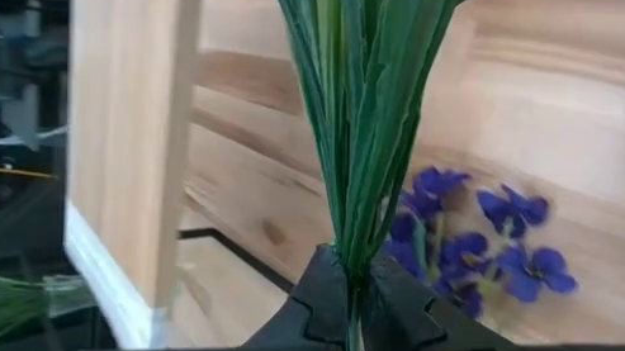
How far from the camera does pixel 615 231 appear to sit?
0.595 feet

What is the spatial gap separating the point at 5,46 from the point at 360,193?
2.238ft

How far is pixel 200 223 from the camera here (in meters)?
0.486

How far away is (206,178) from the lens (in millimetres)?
475

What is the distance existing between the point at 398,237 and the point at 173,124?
0.450 ft

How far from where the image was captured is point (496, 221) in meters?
0.219

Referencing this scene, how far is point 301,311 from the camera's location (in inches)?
2.68

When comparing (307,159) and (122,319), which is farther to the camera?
(307,159)

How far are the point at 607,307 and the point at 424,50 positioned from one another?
0.176 metres

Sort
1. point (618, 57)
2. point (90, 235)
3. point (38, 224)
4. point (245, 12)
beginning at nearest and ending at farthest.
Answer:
point (618, 57), point (90, 235), point (245, 12), point (38, 224)

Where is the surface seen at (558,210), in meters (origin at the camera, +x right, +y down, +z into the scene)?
(0.122, 0.018, 0.199)

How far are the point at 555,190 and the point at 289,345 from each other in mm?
190

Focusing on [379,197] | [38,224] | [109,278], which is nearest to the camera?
[379,197]

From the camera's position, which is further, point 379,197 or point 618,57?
point 618,57

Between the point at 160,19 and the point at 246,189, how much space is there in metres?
0.230

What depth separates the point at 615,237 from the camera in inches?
7.13

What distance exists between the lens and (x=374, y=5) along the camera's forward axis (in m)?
0.081

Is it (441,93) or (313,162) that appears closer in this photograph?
(441,93)

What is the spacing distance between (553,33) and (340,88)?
0.169 m

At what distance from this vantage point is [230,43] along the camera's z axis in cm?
43.2

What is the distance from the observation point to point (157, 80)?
0.203 meters

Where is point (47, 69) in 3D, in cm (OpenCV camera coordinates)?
(-38.7, -15.5, 60.3)

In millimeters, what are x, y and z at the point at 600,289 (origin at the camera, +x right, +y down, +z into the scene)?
(134, 53, 185)
